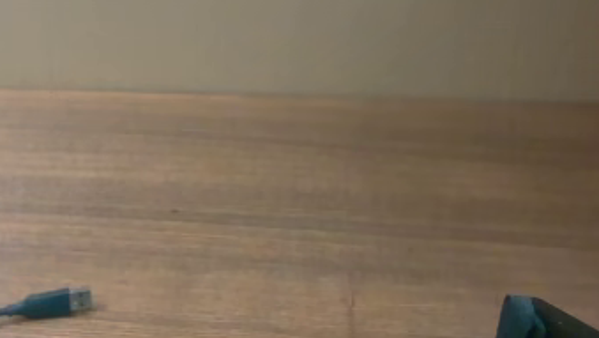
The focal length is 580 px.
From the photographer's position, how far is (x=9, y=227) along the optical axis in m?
0.401

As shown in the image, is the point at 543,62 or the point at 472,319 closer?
the point at 472,319

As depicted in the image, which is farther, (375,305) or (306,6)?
(306,6)

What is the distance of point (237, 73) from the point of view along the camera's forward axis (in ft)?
2.032

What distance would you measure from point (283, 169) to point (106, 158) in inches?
6.13

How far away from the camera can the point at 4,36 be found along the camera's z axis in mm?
578

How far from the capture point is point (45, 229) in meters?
0.403

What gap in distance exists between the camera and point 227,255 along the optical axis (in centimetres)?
39.7

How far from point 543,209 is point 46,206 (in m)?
0.385

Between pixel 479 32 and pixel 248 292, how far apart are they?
39.7 cm

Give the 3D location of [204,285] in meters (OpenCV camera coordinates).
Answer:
(-0.062, 0.074, 0.370)

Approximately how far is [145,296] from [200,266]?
43 millimetres

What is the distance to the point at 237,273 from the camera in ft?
1.254

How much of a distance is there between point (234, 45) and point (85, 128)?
0.585 feet

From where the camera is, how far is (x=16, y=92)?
0.597 meters

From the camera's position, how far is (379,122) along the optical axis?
584 millimetres

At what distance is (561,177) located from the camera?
51.4 cm

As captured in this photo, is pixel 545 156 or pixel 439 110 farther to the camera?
pixel 439 110

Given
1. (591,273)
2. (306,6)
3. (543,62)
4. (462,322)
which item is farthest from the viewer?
(543,62)

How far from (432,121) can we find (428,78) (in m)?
0.065

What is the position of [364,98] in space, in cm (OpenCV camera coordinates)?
(7.0, -7.8, 63.3)

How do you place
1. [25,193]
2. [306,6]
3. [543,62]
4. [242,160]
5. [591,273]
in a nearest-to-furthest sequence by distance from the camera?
[591,273] < [25,193] < [242,160] < [306,6] < [543,62]

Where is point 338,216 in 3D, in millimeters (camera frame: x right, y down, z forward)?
(28, 35, 445)
